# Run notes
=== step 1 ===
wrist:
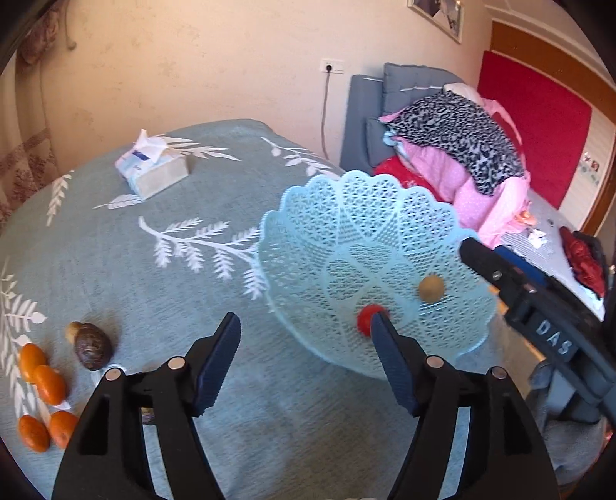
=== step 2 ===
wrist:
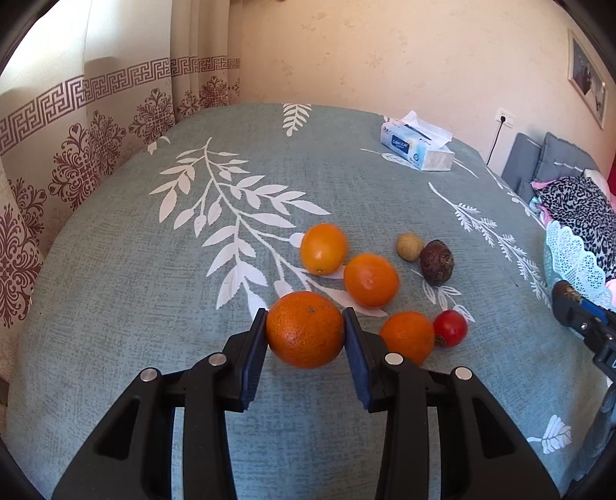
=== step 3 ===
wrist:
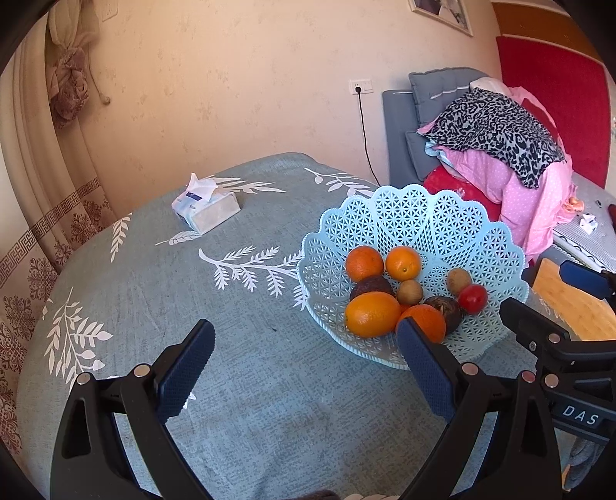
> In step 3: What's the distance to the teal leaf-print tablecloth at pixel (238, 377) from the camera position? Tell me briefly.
The camera is 18.4 cm from the teal leaf-print tablecloth at pixel (238, 377).
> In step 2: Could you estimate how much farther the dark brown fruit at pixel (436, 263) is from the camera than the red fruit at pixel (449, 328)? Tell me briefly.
3.9 cm behind.
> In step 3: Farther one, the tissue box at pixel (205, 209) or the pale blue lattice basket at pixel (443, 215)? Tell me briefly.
the tissue box
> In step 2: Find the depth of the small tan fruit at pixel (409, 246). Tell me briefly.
Somewhere near 19.7 cm.
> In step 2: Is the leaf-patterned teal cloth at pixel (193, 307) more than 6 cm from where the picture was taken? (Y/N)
Y
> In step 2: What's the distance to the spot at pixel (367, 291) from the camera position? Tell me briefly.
Approximately 15.7 cm.
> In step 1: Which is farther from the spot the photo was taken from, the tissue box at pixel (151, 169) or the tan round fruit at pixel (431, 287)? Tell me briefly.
It would be the tissue box.
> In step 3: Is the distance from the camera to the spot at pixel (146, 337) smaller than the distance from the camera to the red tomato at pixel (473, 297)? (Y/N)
N
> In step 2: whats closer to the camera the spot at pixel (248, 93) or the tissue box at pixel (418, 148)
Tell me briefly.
It's the tissue box at pixel (418, 148).
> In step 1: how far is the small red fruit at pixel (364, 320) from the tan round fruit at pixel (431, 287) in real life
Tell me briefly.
I get 7.6 cm.
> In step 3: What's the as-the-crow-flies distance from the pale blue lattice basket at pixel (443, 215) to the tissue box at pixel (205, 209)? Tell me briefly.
Looks like 35.4 cm.
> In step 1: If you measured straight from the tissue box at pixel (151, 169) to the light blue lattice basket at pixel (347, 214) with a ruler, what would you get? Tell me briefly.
Looks like 28.0 cm.
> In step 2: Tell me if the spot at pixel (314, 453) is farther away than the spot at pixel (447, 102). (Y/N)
N
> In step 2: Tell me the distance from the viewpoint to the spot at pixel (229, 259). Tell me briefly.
Looks like 19.0 cm.
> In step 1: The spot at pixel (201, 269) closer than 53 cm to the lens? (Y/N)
Y
